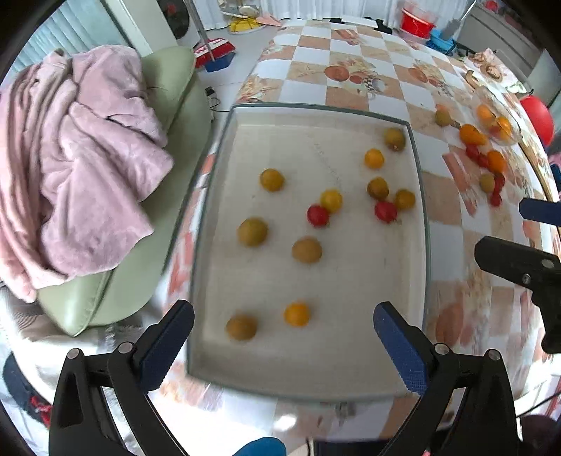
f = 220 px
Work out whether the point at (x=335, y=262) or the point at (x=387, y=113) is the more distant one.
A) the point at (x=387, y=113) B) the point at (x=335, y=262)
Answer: A
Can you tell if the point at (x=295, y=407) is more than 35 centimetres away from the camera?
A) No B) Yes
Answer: A
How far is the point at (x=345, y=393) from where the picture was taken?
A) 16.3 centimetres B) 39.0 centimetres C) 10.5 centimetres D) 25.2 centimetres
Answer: A
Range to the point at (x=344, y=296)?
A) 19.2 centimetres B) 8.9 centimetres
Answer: A
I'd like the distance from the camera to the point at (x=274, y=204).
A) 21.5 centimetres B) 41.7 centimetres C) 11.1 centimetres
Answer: A
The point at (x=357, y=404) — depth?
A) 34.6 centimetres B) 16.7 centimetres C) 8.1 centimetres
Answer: B
